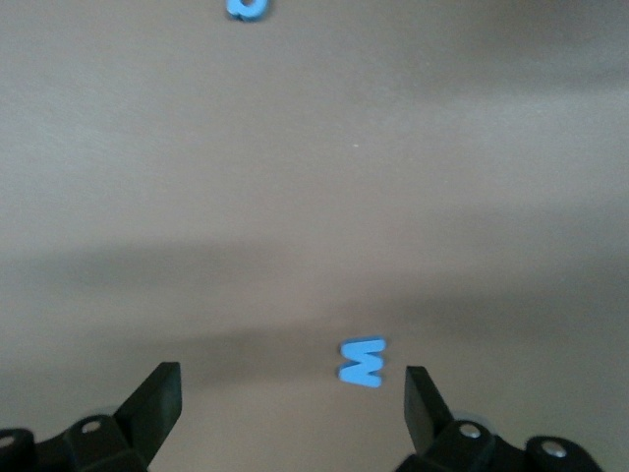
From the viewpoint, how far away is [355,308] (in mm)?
280

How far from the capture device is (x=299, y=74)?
25.0cm

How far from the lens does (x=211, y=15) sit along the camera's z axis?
241mm

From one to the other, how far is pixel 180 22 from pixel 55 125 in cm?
10.6

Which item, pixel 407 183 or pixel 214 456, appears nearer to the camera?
pixel 407 183

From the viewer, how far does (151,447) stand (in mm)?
125

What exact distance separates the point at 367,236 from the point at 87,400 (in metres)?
0.241

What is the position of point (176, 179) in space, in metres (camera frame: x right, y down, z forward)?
(-0.096, -0.041, 0.258)

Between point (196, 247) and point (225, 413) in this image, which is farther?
point (225, 413)

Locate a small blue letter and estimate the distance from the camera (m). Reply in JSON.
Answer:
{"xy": [361, 362], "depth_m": 0.281}

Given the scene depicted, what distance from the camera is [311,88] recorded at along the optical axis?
25.2cm

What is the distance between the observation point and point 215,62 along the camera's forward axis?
246mm

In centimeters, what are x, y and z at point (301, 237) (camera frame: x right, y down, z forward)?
(-1.1, -0.2, 26.9)

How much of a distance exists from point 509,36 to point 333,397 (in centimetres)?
28.5

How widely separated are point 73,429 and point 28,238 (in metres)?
0.211

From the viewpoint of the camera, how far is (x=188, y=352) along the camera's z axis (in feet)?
0.919

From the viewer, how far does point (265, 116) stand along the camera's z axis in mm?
253
